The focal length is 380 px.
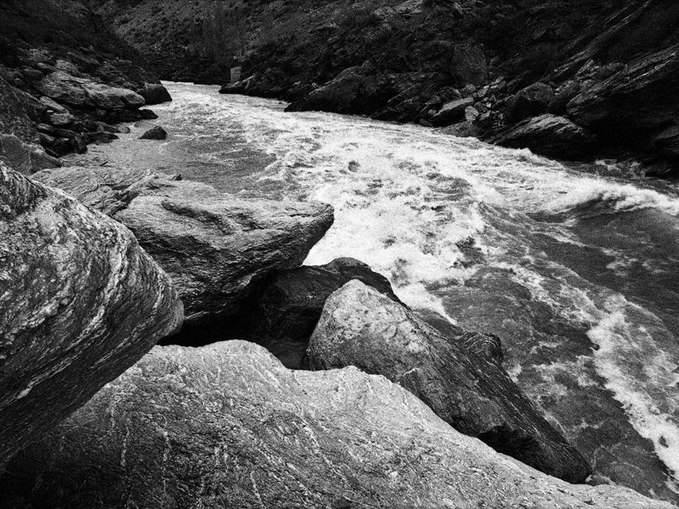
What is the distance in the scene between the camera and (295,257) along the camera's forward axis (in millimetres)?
8377

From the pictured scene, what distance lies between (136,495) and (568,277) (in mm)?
11194

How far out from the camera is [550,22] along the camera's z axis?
33.0m

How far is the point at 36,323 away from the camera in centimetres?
241

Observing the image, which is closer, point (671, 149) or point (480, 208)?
point (480, 208)

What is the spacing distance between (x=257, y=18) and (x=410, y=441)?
80.6 meters

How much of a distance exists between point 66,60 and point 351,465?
39.8 metres

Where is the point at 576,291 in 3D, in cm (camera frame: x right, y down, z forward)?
(639, 100, 1015)

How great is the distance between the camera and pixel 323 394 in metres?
4.76

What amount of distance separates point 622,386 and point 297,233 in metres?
7.32

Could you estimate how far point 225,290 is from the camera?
7.31 meters

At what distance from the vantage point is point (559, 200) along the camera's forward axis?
1528cm

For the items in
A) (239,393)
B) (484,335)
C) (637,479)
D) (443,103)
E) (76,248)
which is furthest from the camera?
(443,103)

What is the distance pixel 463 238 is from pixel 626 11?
23.3m

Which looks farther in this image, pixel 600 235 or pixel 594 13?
pixel 594 13

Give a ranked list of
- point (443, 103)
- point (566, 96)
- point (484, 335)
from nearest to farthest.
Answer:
point (484, 335)
point (566, 96)
point (443, 103)

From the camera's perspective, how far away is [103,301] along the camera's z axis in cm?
283

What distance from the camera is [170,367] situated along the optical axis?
4.63 m

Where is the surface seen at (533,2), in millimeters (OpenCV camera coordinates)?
(18334, -23832, 35613)

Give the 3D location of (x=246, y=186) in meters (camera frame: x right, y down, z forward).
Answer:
(-3.85, -2.82, 16.13)

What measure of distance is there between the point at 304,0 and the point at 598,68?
55121 millimetres

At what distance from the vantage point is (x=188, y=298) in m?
6.95

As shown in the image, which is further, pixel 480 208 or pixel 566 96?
pixel 566 96
